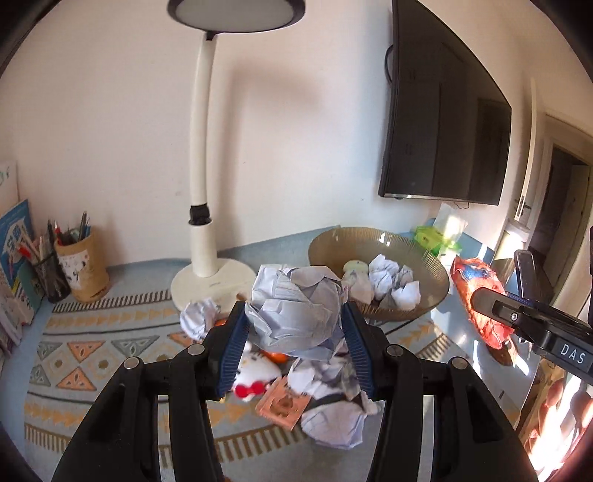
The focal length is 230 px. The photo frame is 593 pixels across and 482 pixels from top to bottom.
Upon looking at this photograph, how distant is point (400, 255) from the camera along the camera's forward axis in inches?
18.29

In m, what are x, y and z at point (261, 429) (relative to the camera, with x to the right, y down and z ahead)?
(-0.035, 0.198, 0.187)

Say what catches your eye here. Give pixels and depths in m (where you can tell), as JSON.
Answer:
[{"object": "small pink box", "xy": [283, 404], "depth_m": 0.202}, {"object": "brown bowl", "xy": [437, 282], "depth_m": 0.361}, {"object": "wall monitor", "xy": [445, 130], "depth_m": 0.439}, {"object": "crumpled white paper ball", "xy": [297, 312], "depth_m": 0.095}, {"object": "packet", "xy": [469, 283]}, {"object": "white desk lamp", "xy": [201, 185], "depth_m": 0.328}]

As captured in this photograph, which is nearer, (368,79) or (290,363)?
(290,363)

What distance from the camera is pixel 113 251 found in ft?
1.194

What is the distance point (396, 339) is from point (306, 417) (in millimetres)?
194

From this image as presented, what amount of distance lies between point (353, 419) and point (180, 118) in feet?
1.635

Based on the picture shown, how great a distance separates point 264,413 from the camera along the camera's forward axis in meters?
0.191

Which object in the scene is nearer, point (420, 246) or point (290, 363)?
point (290, 363)

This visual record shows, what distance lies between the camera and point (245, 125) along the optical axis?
37.2 cm

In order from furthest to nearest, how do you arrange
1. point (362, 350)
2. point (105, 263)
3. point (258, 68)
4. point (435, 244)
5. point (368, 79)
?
point (435, 244)
point (368, 79)
point (105, 263)
point (258, 68)
point (362, 350)

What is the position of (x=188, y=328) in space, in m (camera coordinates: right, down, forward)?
(-0.139, 0.107, 0.265)

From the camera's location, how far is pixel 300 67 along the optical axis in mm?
348

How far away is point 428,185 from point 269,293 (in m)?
0.560

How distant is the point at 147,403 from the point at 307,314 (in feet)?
0.246

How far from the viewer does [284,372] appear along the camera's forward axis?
0.260 metres

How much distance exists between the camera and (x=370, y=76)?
40.4 cm

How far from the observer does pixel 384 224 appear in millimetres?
643
